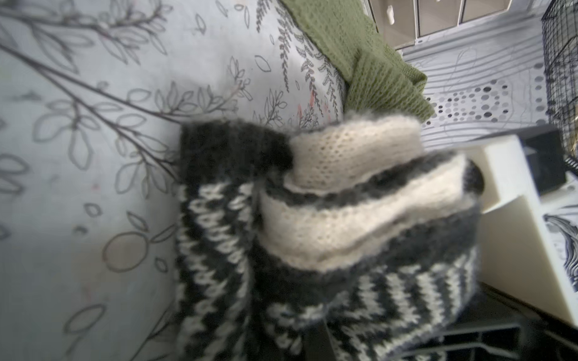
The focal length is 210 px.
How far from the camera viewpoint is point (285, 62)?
0.109 meters

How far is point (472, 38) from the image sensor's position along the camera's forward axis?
0.571 metres

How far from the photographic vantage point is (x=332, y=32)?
14.9 cm

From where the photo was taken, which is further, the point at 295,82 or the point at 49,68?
the point at 295,82

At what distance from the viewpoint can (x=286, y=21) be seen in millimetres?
109

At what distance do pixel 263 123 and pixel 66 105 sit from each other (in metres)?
0.062

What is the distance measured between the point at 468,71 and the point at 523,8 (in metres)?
0.142

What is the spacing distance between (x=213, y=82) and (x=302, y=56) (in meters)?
0.071

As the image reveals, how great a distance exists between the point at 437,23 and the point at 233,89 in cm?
28.7

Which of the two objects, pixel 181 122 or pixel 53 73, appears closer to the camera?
pixel 53 73

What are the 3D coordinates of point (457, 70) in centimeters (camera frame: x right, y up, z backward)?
(49.6, 30.4, -60.9)

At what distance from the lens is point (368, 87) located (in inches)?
7.07

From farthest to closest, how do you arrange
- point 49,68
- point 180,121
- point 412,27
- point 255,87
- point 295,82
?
point 412,27 > point 295,82 > point 255,87 > point 180,121 > point 49,68

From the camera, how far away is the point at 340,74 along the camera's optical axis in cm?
17.4

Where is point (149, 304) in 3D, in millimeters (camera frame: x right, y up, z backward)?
(-37, -31, -56)

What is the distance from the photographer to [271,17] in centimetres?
9.9

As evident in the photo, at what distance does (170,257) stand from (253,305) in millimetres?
27

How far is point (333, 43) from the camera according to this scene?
14.9 cm

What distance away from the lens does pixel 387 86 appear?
179 millimetres

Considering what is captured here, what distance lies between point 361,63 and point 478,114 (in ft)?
2.040

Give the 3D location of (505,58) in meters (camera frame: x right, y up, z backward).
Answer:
(0.563, 0.298, -0.536)

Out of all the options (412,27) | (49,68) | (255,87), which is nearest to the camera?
(49,68)
